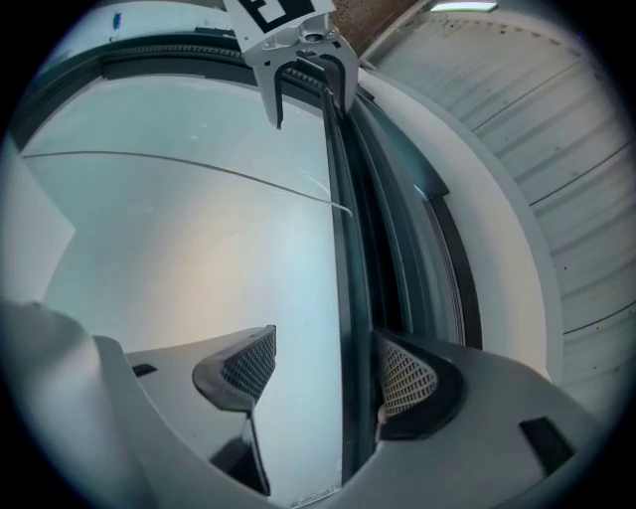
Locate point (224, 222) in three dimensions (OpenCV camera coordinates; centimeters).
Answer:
(-9.7, -3.3, 13.5)

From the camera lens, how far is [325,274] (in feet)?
0.590

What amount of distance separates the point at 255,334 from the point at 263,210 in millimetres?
130

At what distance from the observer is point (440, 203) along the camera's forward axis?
2.135 feet

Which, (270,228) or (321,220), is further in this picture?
(321,220)

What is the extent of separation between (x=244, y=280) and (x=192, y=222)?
0.257 feet

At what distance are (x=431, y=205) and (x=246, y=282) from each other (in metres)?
0.916

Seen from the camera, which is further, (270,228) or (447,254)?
(447,254)

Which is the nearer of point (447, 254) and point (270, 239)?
point (270, 239)

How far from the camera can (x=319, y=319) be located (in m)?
0.156

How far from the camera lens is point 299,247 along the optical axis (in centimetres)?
17.3

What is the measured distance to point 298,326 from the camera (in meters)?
0.141

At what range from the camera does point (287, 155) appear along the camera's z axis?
0.707ft

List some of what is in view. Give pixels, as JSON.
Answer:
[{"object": "bar", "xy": [348, 297]}]

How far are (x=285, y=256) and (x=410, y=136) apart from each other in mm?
688

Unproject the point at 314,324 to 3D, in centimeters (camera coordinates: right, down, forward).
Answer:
(-0.6, 7.4, 15.1)

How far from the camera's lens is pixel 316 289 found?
16.7 centimetres

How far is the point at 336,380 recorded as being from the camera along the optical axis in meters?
0.140
